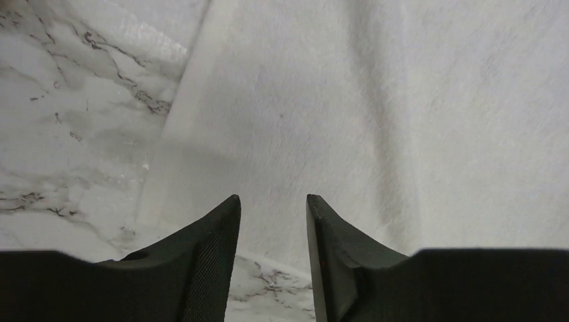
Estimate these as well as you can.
1. Who is nearer to the camera, the spot at pixel 380,51 or the spot at pixel 241,296?
the spot at pixel 380,51
2. Work out how far the spot at pixel 320,27 is from the camera's viewpoint.
180 mm
3. Which object, the spot at pixel 73,27 or the spot at pixel 376,127, has more distance to the camera?
the spot at pixel 376,127
